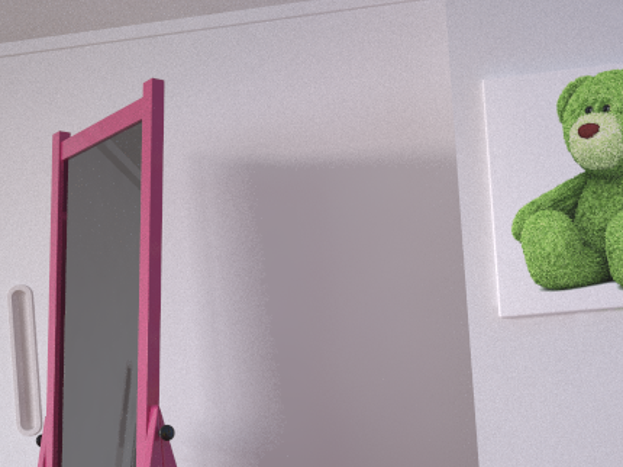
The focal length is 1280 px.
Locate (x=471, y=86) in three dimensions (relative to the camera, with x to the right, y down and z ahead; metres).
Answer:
(0.30, -0.27, 2.43)

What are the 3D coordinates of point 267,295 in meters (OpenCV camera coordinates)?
(-0.10, 0.14, 2.89)

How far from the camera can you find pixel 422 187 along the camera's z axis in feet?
9.23

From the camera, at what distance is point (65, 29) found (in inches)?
121

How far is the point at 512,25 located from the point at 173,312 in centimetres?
103

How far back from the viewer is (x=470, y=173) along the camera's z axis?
241 cm

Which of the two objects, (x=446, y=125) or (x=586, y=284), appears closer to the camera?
(x=586, y=284)

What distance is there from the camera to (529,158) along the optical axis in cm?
236

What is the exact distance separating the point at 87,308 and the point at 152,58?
687 mm

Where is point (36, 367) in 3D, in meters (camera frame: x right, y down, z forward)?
(-0.63, 0.31, 3.03)

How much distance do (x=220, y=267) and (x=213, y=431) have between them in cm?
37

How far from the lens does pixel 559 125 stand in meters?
2.35

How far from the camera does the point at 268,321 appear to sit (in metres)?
2.88

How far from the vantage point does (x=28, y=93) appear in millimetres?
3111

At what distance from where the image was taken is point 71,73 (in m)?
3.08

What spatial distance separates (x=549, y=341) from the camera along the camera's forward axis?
2.33 meters

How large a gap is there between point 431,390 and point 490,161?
602 mm

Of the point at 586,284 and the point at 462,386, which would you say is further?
the point at 462,386

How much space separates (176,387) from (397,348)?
521 millimetres

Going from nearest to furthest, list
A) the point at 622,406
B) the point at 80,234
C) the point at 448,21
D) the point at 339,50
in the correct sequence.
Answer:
the point at 622,406 → the point at 448,21 → the point at 80,234 → the point at 339,50

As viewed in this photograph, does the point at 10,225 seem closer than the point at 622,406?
No

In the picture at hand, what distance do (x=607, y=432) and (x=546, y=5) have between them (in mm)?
794

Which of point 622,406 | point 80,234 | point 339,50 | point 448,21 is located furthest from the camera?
point 339,50
